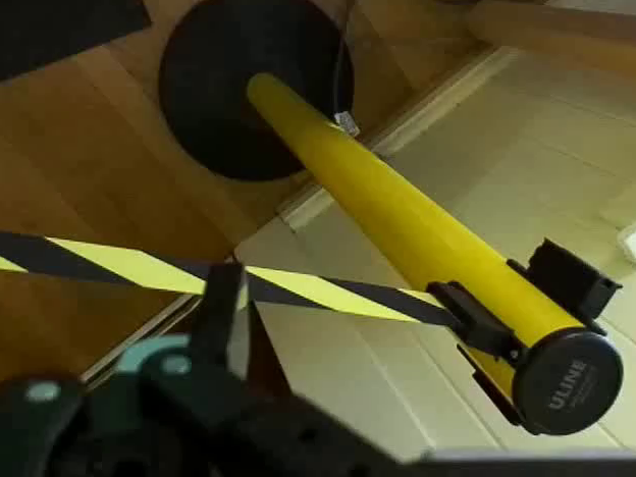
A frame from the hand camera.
- What is the range offset of the spot at 425,20 behind the spot at 482,335, in m? Just the number.
= 0.96
- What is the range offset of the spot at 444,157 behind the spot at 270,401, in m? Just the number.
= 1.15
- Taking 0.9 m as the threshold, is the spot at 124,36 beyond it from the camera? (yes/no)
= Yes.
